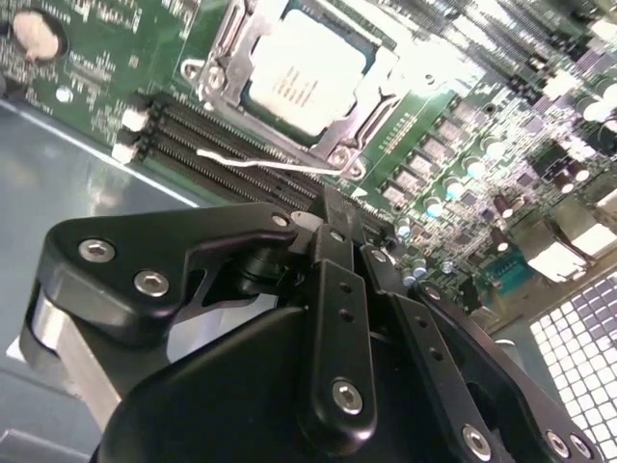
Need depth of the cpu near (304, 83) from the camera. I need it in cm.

Around 17.1 centimeters

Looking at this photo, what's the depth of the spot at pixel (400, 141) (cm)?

Around 19.0 centimeters

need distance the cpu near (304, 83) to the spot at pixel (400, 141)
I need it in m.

Around 0.056 meters

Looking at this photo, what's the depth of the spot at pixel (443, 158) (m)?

Around 0.192 meters

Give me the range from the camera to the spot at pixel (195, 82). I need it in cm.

Around 18.2 centimeters

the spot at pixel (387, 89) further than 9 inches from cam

Nope

